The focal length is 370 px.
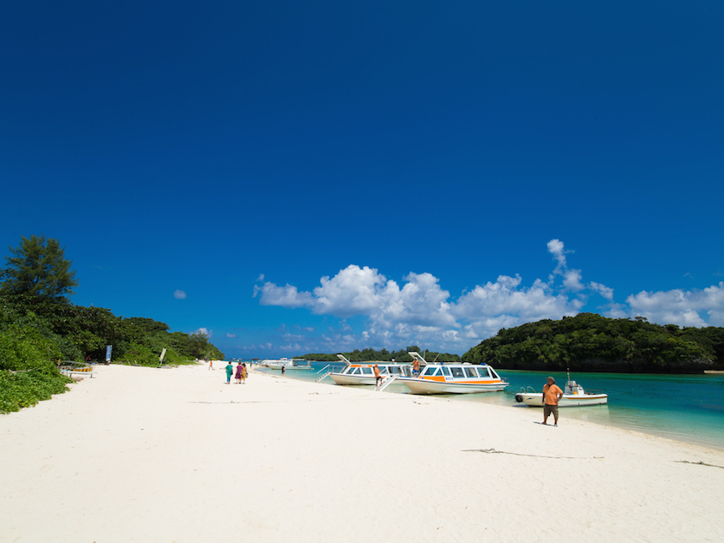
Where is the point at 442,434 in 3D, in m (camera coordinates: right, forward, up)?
(2.21, 10.21, -4.51)

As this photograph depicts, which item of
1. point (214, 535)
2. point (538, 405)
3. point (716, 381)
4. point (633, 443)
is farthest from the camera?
point (716, 381)

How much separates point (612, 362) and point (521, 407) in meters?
71.4

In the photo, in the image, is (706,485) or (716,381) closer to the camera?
(706,485)

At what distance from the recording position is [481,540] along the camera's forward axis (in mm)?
4376

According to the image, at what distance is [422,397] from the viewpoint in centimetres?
2159

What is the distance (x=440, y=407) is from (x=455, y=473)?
34.0 ft

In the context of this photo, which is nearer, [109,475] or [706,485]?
[109,475]

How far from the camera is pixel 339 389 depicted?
25351mm

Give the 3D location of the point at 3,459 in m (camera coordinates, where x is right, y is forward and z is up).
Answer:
(-6.10, 6.31, -3.21)

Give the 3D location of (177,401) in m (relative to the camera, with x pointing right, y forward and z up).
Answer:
(-7.41, 14.85, -5.24)

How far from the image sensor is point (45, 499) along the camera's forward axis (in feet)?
16.0

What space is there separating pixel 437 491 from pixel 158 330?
8576cm

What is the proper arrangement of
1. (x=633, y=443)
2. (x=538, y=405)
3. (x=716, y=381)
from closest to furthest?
(x=633, y=443), (x=538, y=405), (x=716, y=381)

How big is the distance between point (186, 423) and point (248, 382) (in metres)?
20.1

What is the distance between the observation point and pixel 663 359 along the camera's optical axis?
69485 millimetres

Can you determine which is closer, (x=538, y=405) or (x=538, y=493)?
(x=538, y=493)

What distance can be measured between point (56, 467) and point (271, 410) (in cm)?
765

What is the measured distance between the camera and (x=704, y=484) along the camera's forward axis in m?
7.09

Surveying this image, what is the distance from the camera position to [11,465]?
607cm

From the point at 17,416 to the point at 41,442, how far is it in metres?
3.20

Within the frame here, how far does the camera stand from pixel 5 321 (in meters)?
19.8

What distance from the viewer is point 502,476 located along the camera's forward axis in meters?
6.76
